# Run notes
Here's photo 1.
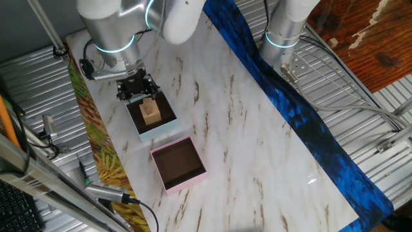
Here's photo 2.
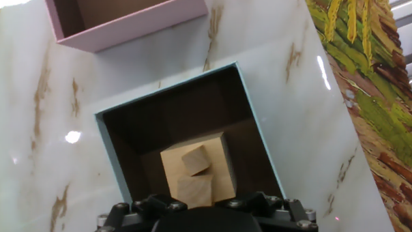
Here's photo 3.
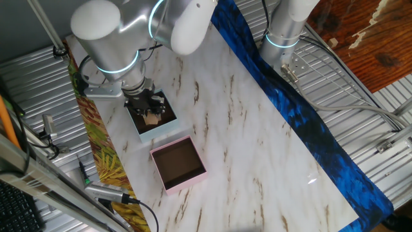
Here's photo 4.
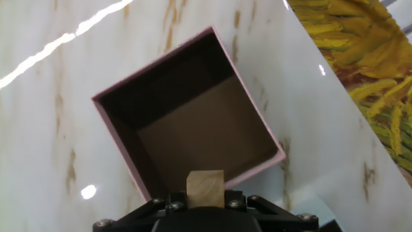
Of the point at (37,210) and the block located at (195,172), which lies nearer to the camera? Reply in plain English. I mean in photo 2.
In the comparison between the point at (37,210) and the block located at (195,172), the closer to the camera is the block located at (195,172).
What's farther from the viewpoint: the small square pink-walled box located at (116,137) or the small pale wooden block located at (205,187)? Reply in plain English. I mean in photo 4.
Given the small square pink-walled box located at (116,137) and the small pale wooden block located at (205,187), the farther one from the lens is the small square pink-walled box.
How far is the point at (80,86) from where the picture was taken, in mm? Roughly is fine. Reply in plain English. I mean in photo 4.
The z-distance from the camera to the point at (80,86) is 388 millimeters.
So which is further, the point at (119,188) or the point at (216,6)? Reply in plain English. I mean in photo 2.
Measured from the camera, the farther of the point at (119,188) and the point at (216,6) is the point at (216,6).
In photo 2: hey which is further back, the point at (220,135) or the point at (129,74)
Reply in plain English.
Between the point at (220,135) and the point at (129,74), the object deeper in the scene is the point at (129,74).
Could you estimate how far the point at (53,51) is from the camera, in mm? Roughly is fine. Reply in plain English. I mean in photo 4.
The distance from the camera to the point at (53,51) comes out to 391 millimeters.
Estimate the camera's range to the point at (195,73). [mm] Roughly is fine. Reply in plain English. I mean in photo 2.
The distance from the camera to the point at (195,73) comes out to 348 millimeters.
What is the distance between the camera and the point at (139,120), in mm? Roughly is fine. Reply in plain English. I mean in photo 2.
Along the camera's viewing axis, the point at (139,120) is 356 millimeters out.
